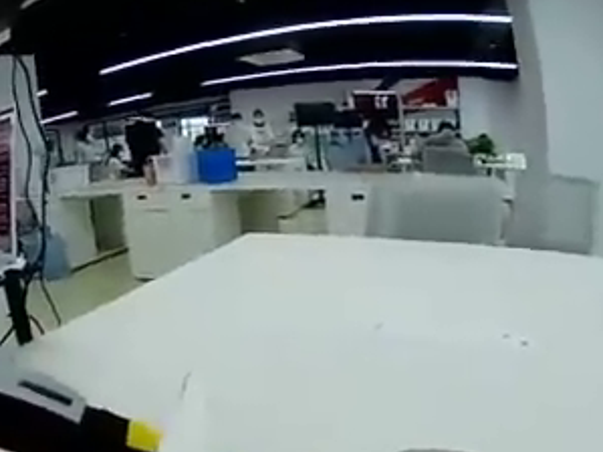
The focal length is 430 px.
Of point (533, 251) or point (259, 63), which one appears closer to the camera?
point (533, 251)

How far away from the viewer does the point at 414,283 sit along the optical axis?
787 mm

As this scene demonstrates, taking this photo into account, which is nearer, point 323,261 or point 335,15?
point 323,261

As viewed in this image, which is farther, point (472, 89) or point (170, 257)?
point (472, 89)

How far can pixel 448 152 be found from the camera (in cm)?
363.4

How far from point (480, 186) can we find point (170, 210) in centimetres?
214.9

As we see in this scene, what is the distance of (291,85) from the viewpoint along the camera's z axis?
18.342 feet

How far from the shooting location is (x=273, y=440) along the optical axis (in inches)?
14.14

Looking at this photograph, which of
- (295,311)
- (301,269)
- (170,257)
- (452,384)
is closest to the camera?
(452,384)

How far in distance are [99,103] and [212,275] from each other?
5.13 metres

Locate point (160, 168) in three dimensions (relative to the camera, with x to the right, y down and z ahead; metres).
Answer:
(-1.018, -0.438, 2.987)

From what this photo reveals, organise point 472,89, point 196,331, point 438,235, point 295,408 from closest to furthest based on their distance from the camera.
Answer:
point 295,408
point 196,331
point 438,235
point 472,89

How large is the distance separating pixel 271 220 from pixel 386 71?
3263 millimetres

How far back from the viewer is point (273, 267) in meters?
0.92

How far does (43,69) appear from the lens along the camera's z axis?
460.6cm

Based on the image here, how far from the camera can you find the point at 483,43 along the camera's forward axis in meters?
5.01

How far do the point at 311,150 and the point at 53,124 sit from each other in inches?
130.99

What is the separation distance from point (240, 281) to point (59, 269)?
307.9cm

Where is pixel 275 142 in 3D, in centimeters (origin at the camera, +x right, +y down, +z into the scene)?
(-29.8, -105.1, 530.5)

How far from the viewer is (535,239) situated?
65.55 inches

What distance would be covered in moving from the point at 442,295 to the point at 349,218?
5.544 feet

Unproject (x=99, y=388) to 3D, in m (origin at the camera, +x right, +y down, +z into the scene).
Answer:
(-0.230, 0.191, 0.429)

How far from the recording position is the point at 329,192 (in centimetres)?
247.7
